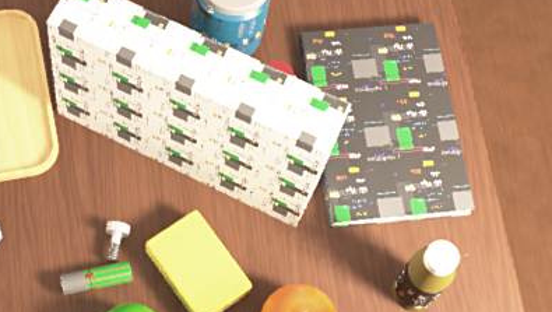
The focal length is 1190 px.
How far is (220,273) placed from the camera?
3.929ft

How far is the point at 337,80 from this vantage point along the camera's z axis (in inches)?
51.42

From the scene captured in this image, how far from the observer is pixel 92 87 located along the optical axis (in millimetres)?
1165

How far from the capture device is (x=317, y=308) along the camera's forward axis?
115.8cm

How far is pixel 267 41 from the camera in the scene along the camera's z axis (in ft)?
4.376

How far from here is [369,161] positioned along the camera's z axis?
1276mm

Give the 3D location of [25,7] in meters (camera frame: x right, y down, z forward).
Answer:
(-0.280, -0.166, 1.314)

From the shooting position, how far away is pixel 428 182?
1275 millimetres

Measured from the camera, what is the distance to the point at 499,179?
2.345m

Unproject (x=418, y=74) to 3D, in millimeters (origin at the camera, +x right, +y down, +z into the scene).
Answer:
(156, -89, 1320)

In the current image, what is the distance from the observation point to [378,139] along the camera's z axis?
4.220 ft

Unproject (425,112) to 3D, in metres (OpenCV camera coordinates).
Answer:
(0.161, -0.047, 1.304)
